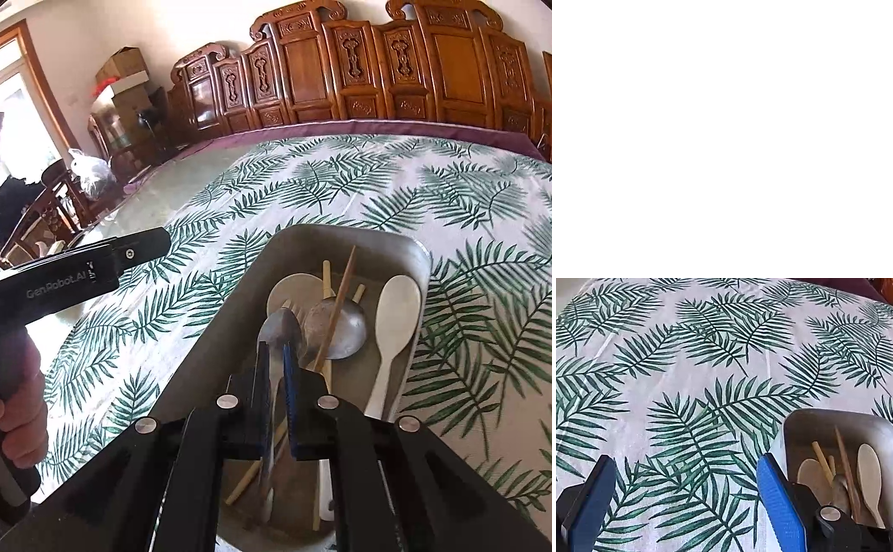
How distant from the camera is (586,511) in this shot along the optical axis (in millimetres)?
79

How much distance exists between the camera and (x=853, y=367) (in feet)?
1.185

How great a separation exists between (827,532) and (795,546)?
11 mm

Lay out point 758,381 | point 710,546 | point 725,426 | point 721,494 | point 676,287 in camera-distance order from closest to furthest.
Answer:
point 710,546, point 721,494, point 725,426, point 758,381, point 676,287

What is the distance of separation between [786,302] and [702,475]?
350 mm

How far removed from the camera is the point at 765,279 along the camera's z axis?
1.648ft

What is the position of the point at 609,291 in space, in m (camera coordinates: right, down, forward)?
(-0.191, -0.206, 0.408)

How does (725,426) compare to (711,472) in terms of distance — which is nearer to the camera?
(711,472)

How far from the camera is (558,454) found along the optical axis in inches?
8.56

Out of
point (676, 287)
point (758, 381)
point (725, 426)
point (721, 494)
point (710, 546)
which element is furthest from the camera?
point (676, 287)

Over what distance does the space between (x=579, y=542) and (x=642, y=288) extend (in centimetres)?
44.5

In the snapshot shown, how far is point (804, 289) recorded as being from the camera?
1.648 ft

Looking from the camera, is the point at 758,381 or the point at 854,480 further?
the point at 758,381

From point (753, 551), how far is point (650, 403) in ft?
0.553

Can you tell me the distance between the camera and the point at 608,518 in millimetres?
193

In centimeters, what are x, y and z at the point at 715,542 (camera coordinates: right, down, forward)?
(-0.4, 9.7, 19.6)

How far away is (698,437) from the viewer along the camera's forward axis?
25.4 cm

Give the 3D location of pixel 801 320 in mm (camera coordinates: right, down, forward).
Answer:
(127, -147, 418)

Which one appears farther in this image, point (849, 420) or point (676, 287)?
point (676, 287)

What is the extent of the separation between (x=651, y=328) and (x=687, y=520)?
0.255 meters

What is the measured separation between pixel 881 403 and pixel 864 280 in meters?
0.871

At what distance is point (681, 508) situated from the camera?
0.689 feet

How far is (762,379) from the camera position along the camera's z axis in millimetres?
316
